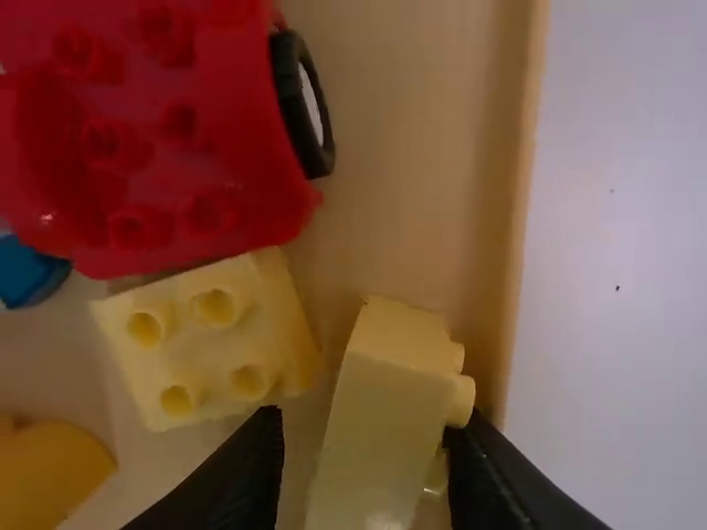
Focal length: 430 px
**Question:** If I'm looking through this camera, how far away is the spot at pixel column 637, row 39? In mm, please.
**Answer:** 85 mm, roughly.

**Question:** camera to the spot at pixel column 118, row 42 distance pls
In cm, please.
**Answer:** It's about 7.1 cm away.

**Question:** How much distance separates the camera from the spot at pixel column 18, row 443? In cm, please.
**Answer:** The depth is 10.9 cm.

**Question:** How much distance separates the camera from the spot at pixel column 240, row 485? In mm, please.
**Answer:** Close to 65 mm.

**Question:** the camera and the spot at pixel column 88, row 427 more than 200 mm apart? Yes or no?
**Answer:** no

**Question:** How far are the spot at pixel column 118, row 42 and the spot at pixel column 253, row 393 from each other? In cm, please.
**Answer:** roughly 6.8 cm

